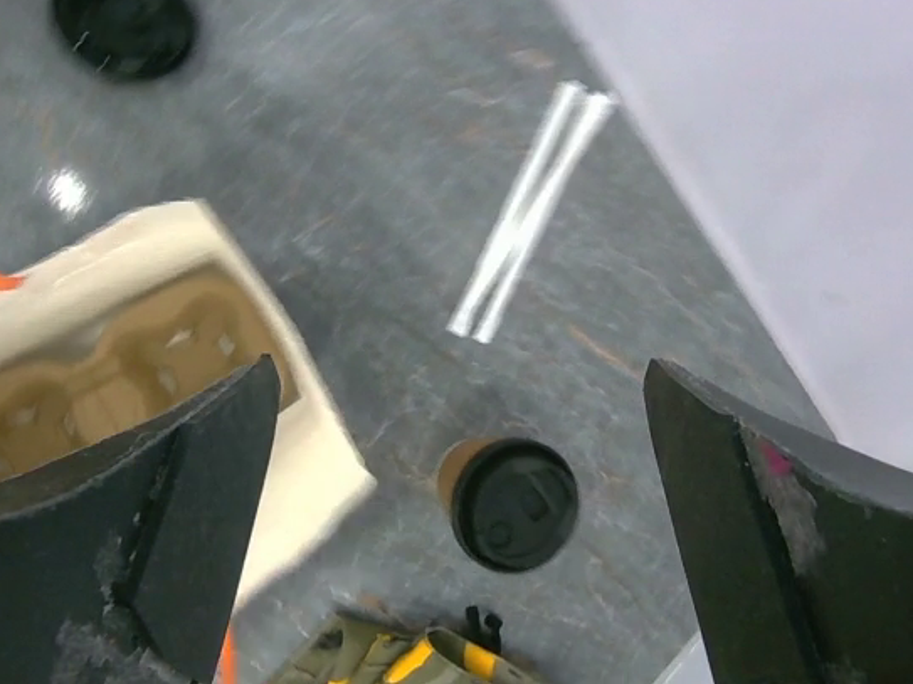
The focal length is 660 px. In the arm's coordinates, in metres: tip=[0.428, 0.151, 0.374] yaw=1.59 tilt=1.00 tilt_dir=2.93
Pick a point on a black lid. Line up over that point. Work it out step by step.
Black lid: at (123, 15)
Going straight down, the gripper lands at: (294, 358)
Gap right in the image ≈ -0.123 m
Gap up in the image ≈ 0.239 m
Image right, in the arm's axes = (cos(yaw), sin(yaw)) = (cos(1.59), sin(1.59)) = (-0.019, 1.000)
Image up, in the arm's axes = (-sin(yaw), cos(yaw)) = (-1.000, -0.019)
Move = gap right × image right + gap up × image up = -0.123 × (-0.019, 1.000) + 0.239 × (-1.000, -0.019) = (-0.237, -0.128) m
Target = tip + move = (0.428, 0.151) + (-0.237, -0.128) = (0.191, 0.023) m
Distance to move = √((-0.237)² + (-0.128)²) = 0.269 m
Lined up before moving (within 0.02 m)? 0.269 ≥ 0.02, so no
